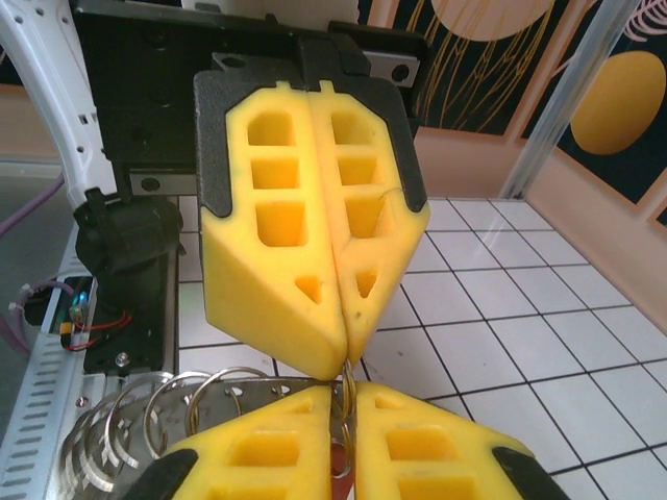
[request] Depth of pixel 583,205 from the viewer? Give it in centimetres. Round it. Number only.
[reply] 80
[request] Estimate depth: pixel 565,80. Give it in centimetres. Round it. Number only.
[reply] 78
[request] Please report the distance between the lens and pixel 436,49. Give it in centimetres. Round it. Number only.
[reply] 69
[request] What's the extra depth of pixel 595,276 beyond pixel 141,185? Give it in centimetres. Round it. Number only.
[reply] 57
